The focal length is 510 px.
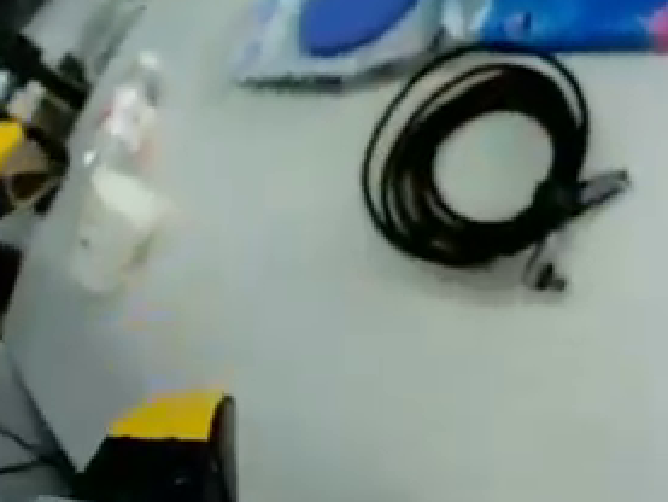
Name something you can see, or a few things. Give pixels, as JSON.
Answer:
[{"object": "cable", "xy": [478, 158]}]

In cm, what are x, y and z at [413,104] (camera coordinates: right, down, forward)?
(4.3, -8.0, 27.1)

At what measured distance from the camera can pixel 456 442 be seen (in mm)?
195

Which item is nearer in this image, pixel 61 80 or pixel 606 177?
pixel 606 177

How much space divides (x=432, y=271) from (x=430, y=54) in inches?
5.19

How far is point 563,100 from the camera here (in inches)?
7.74

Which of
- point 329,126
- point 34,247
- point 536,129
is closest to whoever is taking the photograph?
point 536,129

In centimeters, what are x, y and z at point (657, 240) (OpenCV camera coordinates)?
(12.2, -0.1, 16.7)

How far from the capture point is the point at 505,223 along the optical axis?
0.647 feet

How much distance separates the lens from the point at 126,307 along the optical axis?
1.305 feet

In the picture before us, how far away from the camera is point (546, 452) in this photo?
17.1 cm

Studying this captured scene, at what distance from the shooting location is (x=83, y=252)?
0.373 meters

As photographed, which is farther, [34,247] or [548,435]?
[34,247]

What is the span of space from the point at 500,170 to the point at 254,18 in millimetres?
265

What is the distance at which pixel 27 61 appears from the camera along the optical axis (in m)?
0.714

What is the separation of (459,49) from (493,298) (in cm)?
12.4

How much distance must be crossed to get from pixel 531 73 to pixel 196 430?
0.206 m

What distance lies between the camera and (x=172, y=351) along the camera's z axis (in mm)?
338
